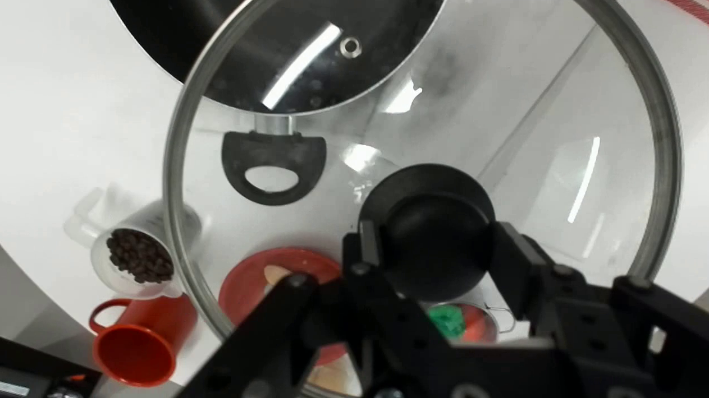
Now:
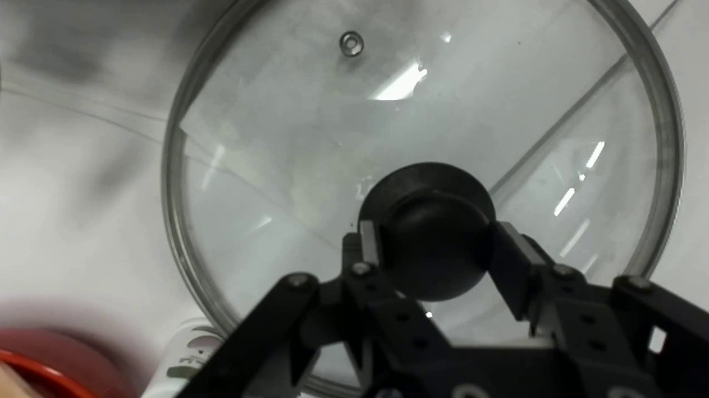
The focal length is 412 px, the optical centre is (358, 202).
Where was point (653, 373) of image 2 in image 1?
on the gripper
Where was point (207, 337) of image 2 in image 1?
hidden
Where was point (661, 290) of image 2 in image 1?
on the gripper
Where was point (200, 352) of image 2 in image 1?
hidden
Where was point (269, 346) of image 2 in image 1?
on the gripper
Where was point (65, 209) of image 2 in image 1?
hidden
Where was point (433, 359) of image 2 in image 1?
on the gripper
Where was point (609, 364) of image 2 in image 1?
on the gripper
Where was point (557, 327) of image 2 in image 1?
on the gripper
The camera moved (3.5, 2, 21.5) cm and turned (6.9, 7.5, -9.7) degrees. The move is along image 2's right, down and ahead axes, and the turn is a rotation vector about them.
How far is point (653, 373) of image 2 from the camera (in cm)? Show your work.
Same point in image 1: it moves with the camera, so can't triangulate
Depth ≈ 11.6 cm
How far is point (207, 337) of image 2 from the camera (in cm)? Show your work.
Same point in image 1: hidden, so can't triangulate
Depth ≈ 22.9 cm
